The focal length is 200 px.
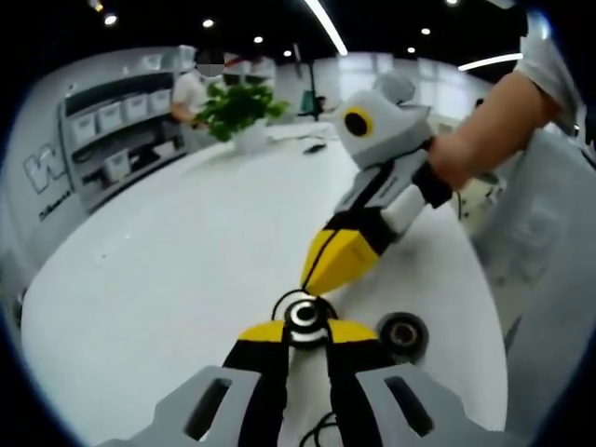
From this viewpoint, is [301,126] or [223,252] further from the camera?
[301,126]

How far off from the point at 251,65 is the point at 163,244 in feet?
14.679

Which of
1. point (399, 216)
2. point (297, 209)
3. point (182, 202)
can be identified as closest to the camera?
point (399, 216)

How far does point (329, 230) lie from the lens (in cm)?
15.3

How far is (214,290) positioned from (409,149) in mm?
222

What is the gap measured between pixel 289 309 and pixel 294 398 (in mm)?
68

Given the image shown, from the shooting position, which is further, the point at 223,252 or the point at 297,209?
the point at 297,209

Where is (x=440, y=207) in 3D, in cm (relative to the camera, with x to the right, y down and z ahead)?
(23.0, -3.7, 27.1)

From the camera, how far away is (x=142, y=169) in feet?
5.233

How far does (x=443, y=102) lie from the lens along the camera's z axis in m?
3.253

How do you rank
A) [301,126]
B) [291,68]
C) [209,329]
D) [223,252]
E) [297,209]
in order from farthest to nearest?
[291,68], [301,126], [297,209], [223,252], [209,329]

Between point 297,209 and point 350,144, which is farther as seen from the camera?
point 297,209

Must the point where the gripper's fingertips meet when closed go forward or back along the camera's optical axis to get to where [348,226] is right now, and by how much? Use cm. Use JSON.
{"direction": "forward", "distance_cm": 3.1}

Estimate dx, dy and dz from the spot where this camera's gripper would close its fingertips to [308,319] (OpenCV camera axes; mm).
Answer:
(1, 5, 13)

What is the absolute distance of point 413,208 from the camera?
114 mm

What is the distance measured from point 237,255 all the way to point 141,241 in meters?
0.220

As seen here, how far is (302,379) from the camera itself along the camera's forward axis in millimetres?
108

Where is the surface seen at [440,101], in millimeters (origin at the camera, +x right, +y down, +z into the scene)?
(3442, -3192, 3291)

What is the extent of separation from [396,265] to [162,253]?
0.307 metres

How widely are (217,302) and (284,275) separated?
0.238 ft

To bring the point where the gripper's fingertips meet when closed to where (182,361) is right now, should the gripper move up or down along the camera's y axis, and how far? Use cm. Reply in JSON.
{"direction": "down", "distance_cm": 5.2}

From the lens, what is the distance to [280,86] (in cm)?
417.3

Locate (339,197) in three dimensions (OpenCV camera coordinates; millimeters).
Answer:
(60, -51, 319)

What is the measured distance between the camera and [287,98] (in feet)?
14.092

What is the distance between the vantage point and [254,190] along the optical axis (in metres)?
0.382

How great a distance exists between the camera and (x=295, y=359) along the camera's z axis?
0.121 m

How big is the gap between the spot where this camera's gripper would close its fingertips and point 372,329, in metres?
0.058
